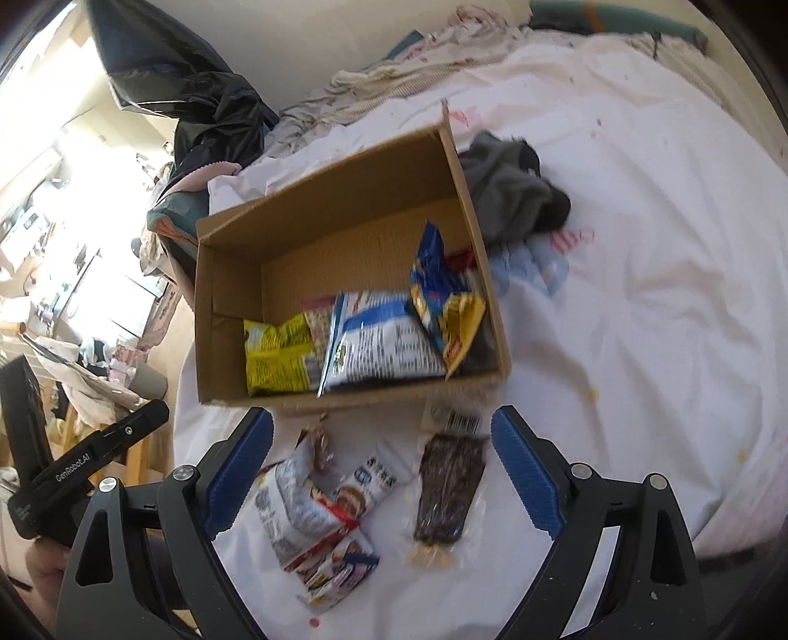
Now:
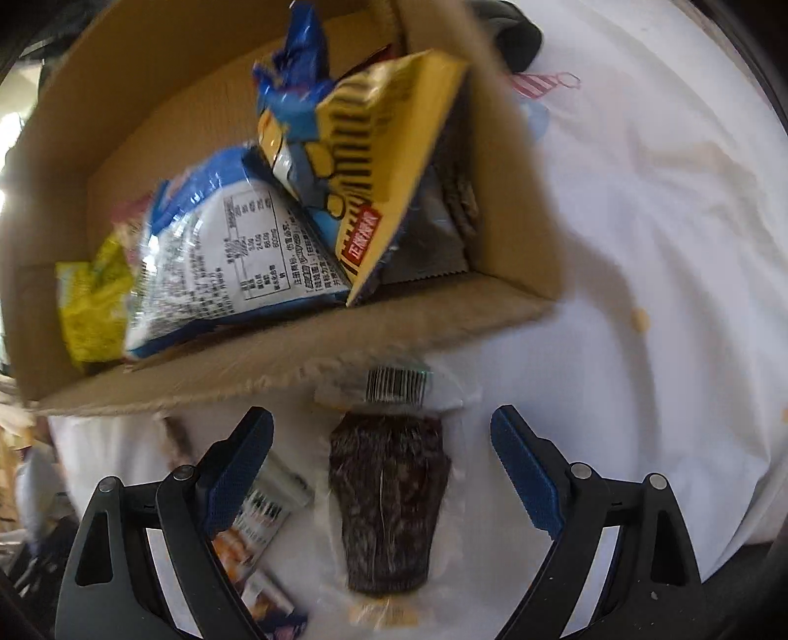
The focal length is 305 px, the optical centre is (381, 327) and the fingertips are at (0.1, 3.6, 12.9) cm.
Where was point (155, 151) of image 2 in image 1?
[329, 266]
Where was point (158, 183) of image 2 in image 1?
[338, 294]
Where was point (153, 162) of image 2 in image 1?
[323, 271]
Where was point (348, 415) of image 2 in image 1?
[435, 435]
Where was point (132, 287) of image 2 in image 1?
[312, 351]
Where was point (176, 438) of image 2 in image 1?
[324, 431]
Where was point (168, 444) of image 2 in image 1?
[316, 434]
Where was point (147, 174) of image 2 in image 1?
[317, 277]
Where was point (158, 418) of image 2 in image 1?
[321, 417]
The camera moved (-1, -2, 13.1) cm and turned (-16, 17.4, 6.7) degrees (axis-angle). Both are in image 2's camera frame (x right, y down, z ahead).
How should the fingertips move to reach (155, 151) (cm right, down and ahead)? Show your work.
Match in image 1: (329, 266)
Lens distortion: too large to triangulate
Estimated depth ~ 13.7 cm
Right of the camera ~ -15.4 cm
Down from the camera ~ -12.0 cm
From the fingertips = (right, down, depth) - fingertips = (-15.4, -12.0, 13.7) - (0.1, 3.6, 12.9) = (-15.5, -15.6, 0.8) cm
Is that point where the fingertips would close? no
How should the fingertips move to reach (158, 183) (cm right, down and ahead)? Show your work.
Match in image 1: (338, 294)
Lens distortion: too large to triangulate
Estimated depth ~ 14.2 cm
Right of the camera ~ -14.6 cm
Down from the camera ~ -9.4 cm
From the fingertips = (right, down, depth) - fingertips = (-14.6, -9.4, 14.2) - (0.1, 3.6, 12.9) = (-14.7, -13.0, 1.3) cm
Is that point where the fingertips would close? no
